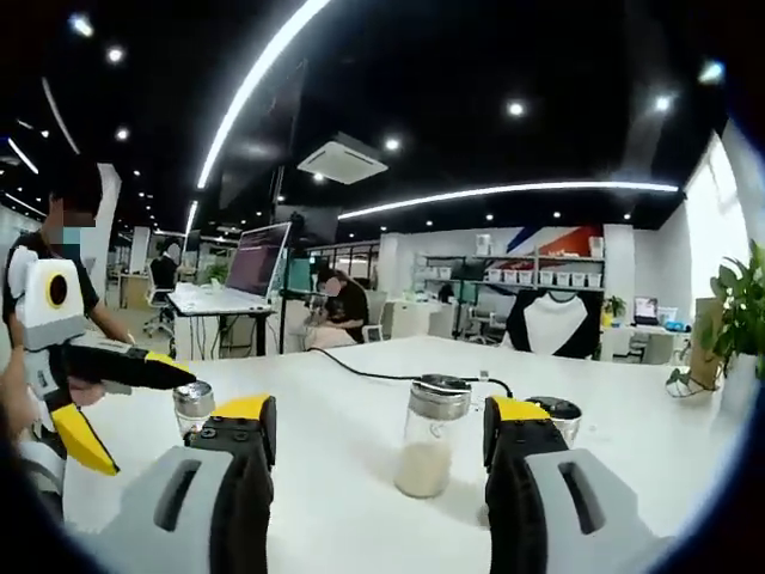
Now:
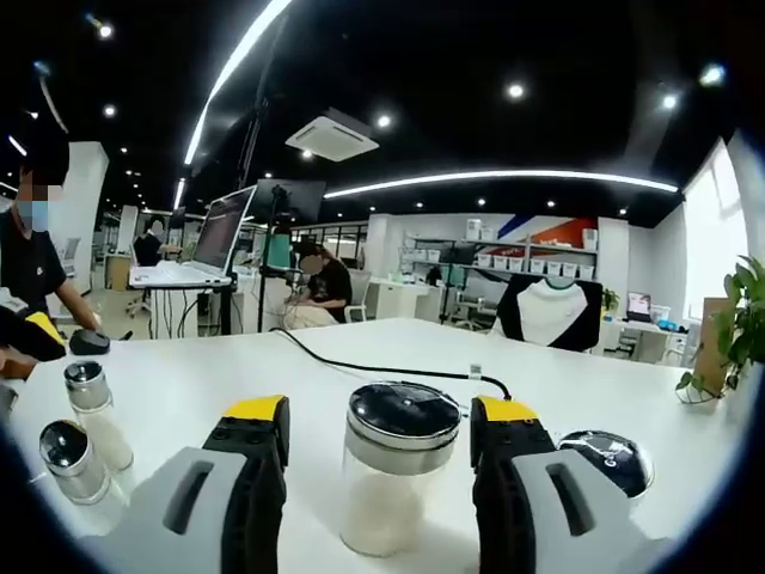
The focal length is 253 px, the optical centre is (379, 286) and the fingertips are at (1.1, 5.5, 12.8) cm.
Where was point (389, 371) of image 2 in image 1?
[412, 379]
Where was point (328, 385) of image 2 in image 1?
[368, 393]
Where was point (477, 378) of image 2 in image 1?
[485, 380]
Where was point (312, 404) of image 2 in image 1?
[359, 407]
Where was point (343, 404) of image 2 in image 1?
[380, 406]
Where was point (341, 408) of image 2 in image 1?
[379, 409]
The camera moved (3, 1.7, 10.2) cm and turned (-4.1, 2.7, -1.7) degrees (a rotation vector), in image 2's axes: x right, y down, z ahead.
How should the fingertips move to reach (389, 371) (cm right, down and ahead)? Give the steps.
Match in image 1: (412, 379)
Lens distortion: too large to triangulate
Depth by eye ≈ 38.5 cm
Right of the camera ≈ 1.5 cm
Down from the camera ≈ 13.4 cm
Offset = (right, down, depth) - fingertips = (1.5, 13.4, 38.5) - (1.1, 5.5, 12.8) = (0.4, 7.9, 25.7) cm
Between the fingers? no
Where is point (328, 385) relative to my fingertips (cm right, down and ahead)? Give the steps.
Match in image 1: (368, 393)
Lens distortion: too large to triangulate
Depth by eye ≈ 35.9 cm
Right of the camera ≈ -7.9 cm
Down from the camera ≈ 15.1 cm
Offset = (right, down, depth) - fingertips = (-7.9, 15.1, 35.9) - (1.1, 5.5, 12.8) = (-9.0, 9.6, 23.1) cm
Between the fingers? no
